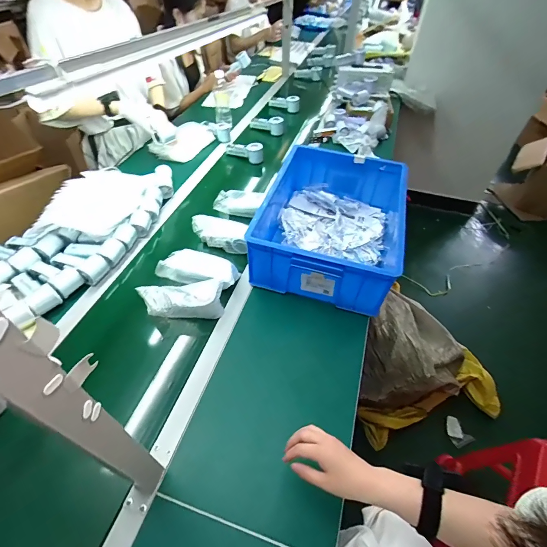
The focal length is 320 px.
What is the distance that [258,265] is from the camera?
767 mm

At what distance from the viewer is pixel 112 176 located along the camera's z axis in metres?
0.989

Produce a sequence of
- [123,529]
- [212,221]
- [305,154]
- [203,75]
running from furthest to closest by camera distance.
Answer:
[203,75], [305,154], [212,221], [123,529]

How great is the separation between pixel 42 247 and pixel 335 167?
2.811ft

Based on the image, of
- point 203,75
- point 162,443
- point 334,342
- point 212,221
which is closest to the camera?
point 162,443

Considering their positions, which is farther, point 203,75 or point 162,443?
point 203,75

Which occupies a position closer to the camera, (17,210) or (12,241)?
(12,241)

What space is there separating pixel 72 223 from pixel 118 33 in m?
0.719

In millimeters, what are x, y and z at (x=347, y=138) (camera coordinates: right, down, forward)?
(298, -539, 1287)

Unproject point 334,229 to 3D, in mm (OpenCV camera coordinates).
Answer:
(177, -128, 935)

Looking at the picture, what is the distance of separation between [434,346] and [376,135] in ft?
2.851

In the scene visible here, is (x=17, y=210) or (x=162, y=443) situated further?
(x=17, y=210)

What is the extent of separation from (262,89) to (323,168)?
95.6 cm

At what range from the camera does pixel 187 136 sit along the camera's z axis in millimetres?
1265

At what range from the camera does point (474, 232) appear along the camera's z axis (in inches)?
81.53

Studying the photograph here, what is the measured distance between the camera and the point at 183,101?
1651mm

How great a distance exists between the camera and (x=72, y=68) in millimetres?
590

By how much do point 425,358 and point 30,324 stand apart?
1156 mm

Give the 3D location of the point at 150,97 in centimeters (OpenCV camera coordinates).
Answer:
(-47.4, -67.8, 124.0)

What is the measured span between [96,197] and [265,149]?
2.483 ft

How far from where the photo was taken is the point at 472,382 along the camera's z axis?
131.7 cm

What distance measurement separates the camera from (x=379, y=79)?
1.420 m

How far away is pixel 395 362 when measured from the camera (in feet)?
3.693
